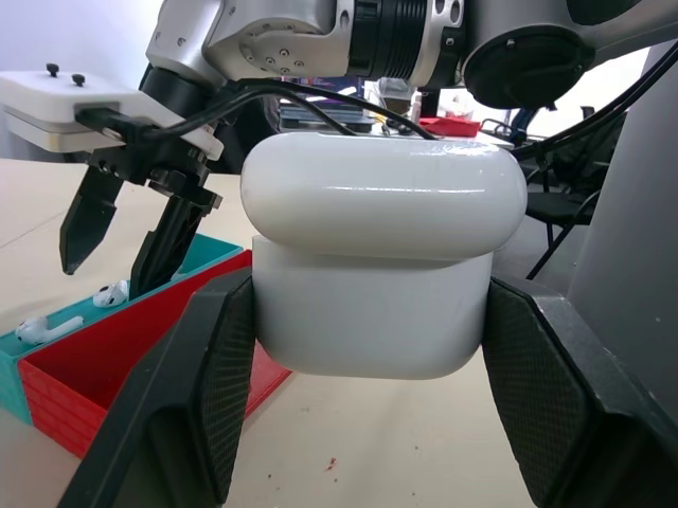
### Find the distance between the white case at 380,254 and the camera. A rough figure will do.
8 centimeters, roughly.

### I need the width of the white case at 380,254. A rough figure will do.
About 5 centimeters.

